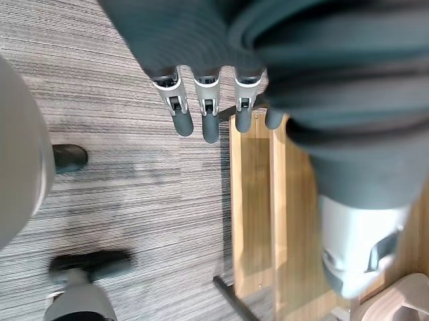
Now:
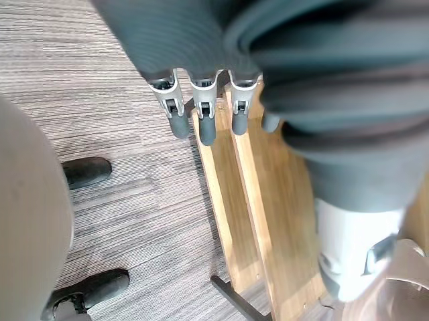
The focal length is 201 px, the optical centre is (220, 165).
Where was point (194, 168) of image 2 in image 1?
[220, 168]
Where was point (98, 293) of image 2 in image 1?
[112, 266]
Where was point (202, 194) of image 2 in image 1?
[223, 194]
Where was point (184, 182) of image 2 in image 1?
[208, 179]
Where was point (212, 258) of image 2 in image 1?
[218, 258]
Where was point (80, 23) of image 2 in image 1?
hidden
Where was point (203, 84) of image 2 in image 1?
on the gripper
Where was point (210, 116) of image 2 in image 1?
moved
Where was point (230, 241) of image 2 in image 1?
[242, 244]
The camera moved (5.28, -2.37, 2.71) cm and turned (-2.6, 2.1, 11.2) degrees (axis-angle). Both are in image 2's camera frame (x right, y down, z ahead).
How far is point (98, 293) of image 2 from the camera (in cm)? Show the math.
In image 1: (112, 266)
Lens distortion: small
Without the rotation = (112, 266) rotated by (2.6, -2.1, -11.2) degrees = (126, 276)
Shift in x = 126 - 98 = 28 px
Pixels from centre = 126 - 220 = -94 px
Depth = (focal length * move right - pixels from centre * move ahead) / shift = (201 * 5.28 - (-94) * 2.71) / 28 = (1061.28 - (-254.74)) / 28 = 1316.02 / 28 = 47.0 cm
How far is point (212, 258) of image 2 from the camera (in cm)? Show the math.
In image 1: (218, 258)
Lens distortion: small
Without the rotation = (218, 258) rotated by (2.6, -2.1, -11.2) degrees = (228, 247)
Shift in x = 228 - 212 = 16 px
Pixels from centre = 228 - 220 = 8 px
Depth = (focal length * move right - pixels from centre * move ahead) / shift = (201 * 5.28 - 8 * 2.71) / 16 = (1061.28 - 21.68) / 16 = 1039.6 / 16 = 65.0 cm
